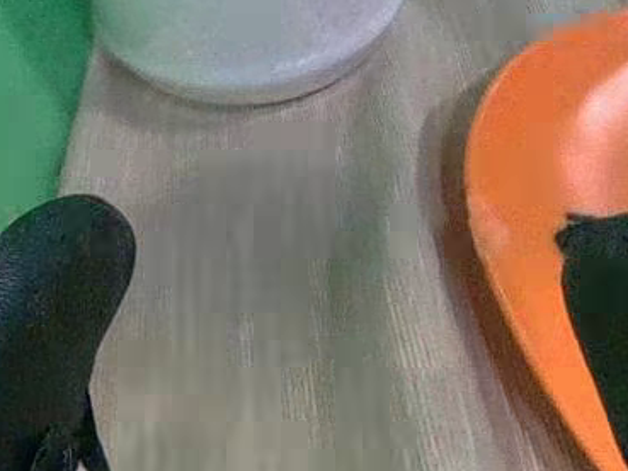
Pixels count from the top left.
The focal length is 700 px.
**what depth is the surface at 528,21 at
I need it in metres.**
The camera is 0.243 m from the surface at 528,21.

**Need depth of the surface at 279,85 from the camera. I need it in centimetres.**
21.9 cm.

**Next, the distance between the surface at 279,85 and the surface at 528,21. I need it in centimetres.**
About 9.4 cm, straight-line.

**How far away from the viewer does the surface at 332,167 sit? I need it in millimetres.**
Close to 213 mm.

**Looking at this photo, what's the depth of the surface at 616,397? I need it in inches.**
Maybe 3.6 in.

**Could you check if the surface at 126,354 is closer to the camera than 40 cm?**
Yes

